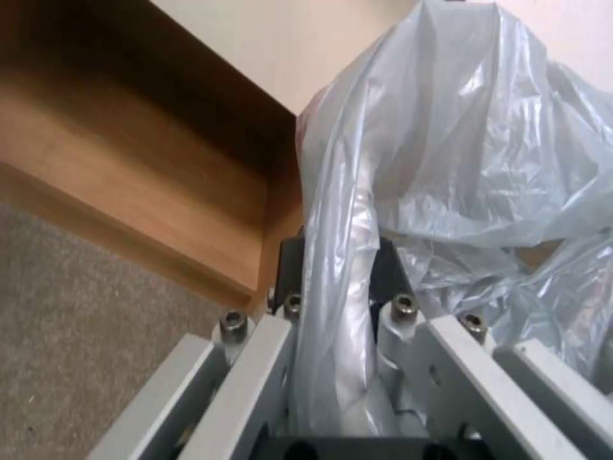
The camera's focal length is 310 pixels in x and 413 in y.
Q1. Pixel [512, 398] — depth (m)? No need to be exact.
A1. I'd say 0.07m.

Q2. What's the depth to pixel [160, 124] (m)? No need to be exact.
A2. 0.48m, roughly.

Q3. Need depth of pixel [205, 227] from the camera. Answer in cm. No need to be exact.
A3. That's 43cm.

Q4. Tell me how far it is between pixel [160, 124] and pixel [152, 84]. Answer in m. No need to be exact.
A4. Around 0.07m, point to point.

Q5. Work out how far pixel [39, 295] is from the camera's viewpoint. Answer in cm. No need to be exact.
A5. About 34cm from the camera.

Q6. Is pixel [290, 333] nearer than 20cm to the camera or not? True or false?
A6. True.

